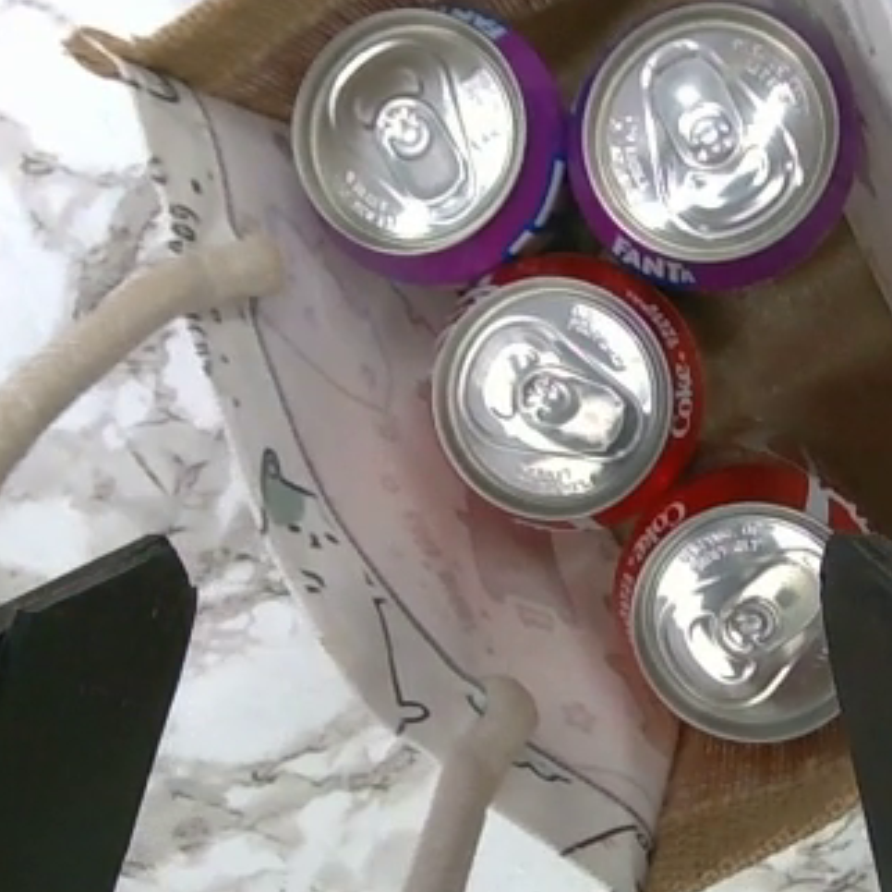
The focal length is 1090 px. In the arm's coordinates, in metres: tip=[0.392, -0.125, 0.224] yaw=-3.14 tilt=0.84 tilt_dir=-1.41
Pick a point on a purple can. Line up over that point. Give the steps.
Purple can: pixel (713, 131)
Where the gripper would land: (593, 484)
Gap right in the image ~ 0.026 m
Gap up in the image ~ 0.075 m
Image right, in the arm's axes = (cos(yaw), sin(yaw)) = (cos(-3.14), sin(-3.14)) = (-1.000, -0.002)
Image up, in the arm's axes = (-sin(yaw), cos(yaw)) = (0.002, -1.000)
Move = gap right * image right + gap up * image up = 0.026 * (-1.000, -0.002) + 0.075 * (0.002, -1.000) = (-0.026, -0.075) m
New position = tip + move = (0.392, -0.125) + (-0.026, -0.075) = (0.366, -0.200) m
Length of the move = sqrt((-0.026)**2 + (-0.075)**2) = 0.079 m
Lined up before the move (within 0.02 m)? 0.079 >= 0.02, so no
